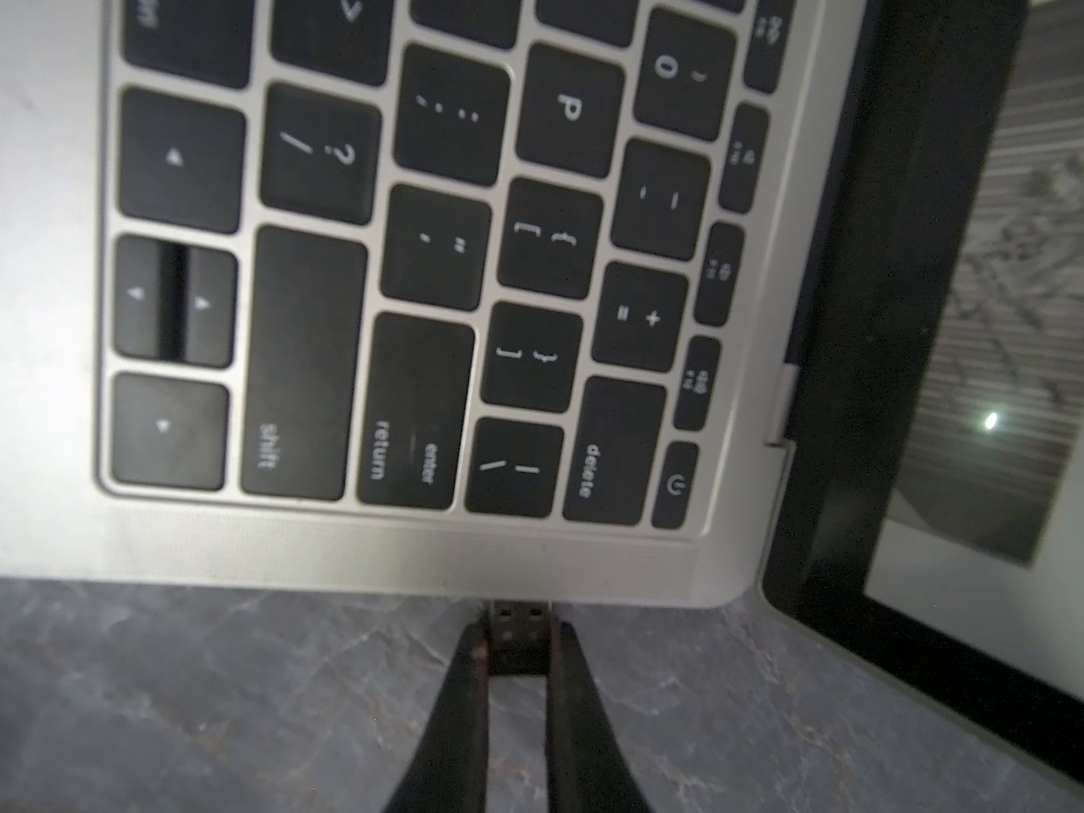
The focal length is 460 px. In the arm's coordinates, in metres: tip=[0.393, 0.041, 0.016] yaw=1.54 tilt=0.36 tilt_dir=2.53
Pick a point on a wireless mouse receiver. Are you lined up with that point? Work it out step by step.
Wireless mouse receiver: at (519, 624)
Spot straight below the gripper: (511, 655)
Gap right in the picture ≈ 0.002 m
Gap up in the picture ≈ 0.007 m
Picture right, in the arm's axes = (cos(yaw), sin(yaw)) = (cos(1.54), sin(1.54)) = (0.031, 1.000)
Picture up, in the arm's axes = (-sin(yaw), cos(yaw)) = (-1.000, 0.031)
Move = gap right × picture right + gap up × picture up = 0.002 × (0.031, 1.000) + 0.007 × (-1.000, 0.031) = (-0.007, 0.002) m
Target = tip + move = (0.393, 0.041) + (-0.007, 0.002) = (0.386, 0.043) m
Distance to move = √((-0.007)² + 0.002²) = 0.007 m
Lined up (within 0.02 m)? 0.007 < 0.02, so yes
